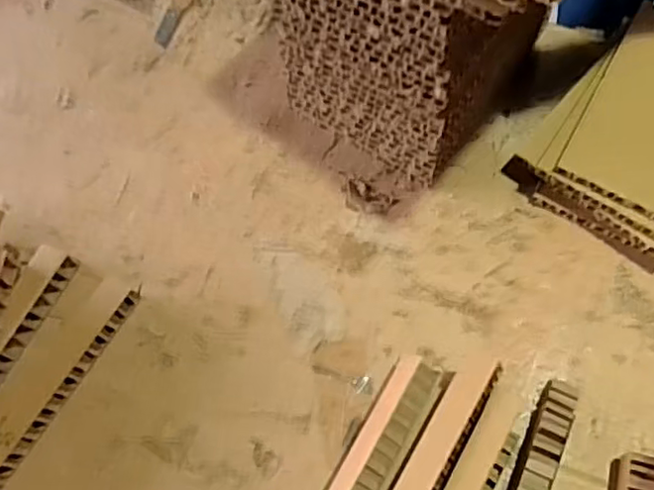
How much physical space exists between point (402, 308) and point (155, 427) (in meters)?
0.233

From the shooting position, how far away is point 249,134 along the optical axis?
0.675 meters

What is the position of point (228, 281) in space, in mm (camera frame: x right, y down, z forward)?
(-88, 34, 603)

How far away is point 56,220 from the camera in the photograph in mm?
645

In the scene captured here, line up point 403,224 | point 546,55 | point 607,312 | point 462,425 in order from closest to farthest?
1. point 462,425
2. point 607,312
3. point 403,224
4. point 546,55

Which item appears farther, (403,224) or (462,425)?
(403,224)

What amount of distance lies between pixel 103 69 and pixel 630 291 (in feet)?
1.959

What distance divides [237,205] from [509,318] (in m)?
0.284

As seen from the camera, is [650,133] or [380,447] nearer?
[380,447]

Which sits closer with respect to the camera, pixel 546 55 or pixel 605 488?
pixel 605 488

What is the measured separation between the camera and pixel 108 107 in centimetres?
70.4

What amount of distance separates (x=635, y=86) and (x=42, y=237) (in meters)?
0.601

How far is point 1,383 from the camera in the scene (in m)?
0.572

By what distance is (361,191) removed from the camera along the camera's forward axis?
24.89 inches

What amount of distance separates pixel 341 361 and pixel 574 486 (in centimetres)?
22.1

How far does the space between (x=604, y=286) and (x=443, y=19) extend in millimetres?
291

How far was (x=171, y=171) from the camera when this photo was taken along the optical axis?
0.657m

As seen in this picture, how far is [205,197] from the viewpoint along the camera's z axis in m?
0.644

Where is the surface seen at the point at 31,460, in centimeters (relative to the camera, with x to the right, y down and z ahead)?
(-23.2, 17.3, 53.7)

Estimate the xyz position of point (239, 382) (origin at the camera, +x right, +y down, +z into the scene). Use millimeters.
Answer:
(-73, 119, 557)

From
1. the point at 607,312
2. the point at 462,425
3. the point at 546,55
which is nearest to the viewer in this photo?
the point at 462,425

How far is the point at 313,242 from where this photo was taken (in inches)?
24.02

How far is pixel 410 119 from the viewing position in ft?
1.839
